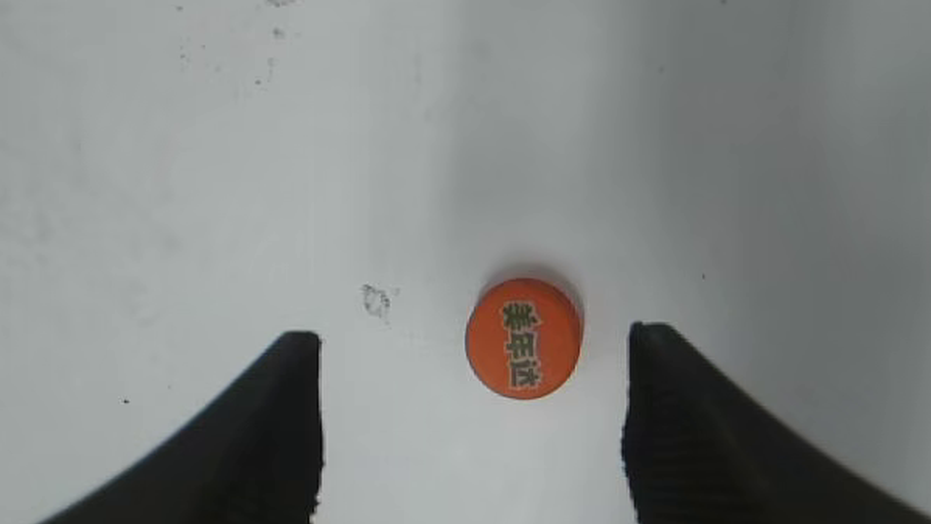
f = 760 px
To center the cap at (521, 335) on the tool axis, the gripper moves 1.2 cm right and 2.6 cm down.
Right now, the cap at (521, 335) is 6.3 cm from the gripper tips.
